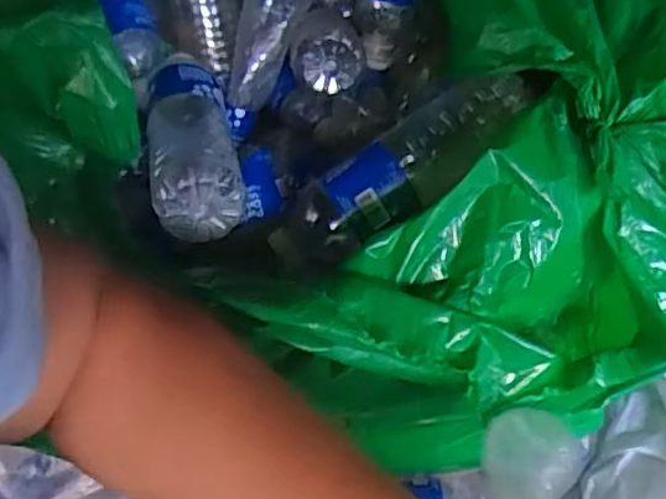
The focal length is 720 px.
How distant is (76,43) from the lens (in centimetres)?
45.8

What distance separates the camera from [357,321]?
400mm

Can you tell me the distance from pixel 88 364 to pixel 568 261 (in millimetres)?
290

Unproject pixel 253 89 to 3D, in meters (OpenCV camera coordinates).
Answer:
(-0.067, -0.137, 0.611)

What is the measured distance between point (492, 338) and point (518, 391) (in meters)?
0.04

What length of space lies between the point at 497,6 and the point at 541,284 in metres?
0.20

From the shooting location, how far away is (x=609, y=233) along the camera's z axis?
0.46 meters

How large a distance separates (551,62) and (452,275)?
0.16m

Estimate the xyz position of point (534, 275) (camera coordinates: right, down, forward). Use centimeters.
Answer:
(12.6, 1.6, 44.2)

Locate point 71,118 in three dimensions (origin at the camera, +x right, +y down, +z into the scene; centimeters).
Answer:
(-17.5, -9.1, 50.1)

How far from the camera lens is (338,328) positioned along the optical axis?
38.7cm

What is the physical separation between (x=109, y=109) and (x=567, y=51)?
0.988 ft

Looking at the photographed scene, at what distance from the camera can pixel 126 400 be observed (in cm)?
31.6

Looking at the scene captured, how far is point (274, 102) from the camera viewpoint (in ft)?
2.26

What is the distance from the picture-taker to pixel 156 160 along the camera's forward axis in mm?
496

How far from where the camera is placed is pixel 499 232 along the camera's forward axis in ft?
1.42

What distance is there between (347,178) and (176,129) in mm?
124

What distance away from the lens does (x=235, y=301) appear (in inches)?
15.39
